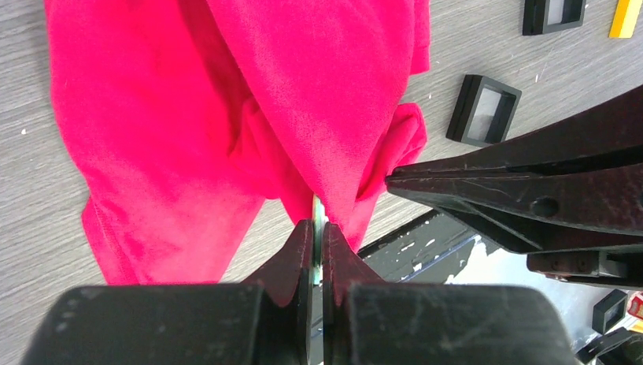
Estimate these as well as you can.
Operator: Could you estimate how far the surface at x=442, y=88 is from the camera?
Robot: Roughly 346 mm
Operator: Depth to the surface at x=572, y=109, please.
Robot: Roughly 446 mm
Operator: Work out how far the surface at x=506, y=173 is from the camera's viewpoint.
Robot: Roughly 147 mm
Operator: What's the depth of the surface at x=537, y=227 in this frame?
Robot: Roughly 162 mm
Operator: I want to know how far the surface at x=522, y=129 is from the camera.
Robot: Roughly 417 mm
Operator: What is the depth value of the surface at x=596, y=122?
Robot: Roughly 121 mm
Operator: What depth would a depth sensor at the camera report for the surface at x=624, y=218?
Robot: Roughly 105 mm
